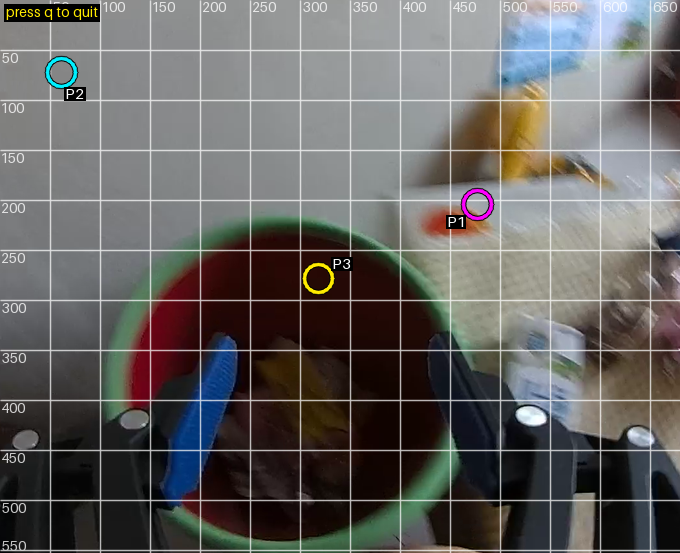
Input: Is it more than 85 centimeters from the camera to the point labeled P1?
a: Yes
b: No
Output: b
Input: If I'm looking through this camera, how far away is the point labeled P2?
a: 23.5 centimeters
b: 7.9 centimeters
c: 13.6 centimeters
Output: a
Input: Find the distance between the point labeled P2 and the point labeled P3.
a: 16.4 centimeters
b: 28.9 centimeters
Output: b
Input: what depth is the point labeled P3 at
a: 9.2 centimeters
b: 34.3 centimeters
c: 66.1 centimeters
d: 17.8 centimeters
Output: b
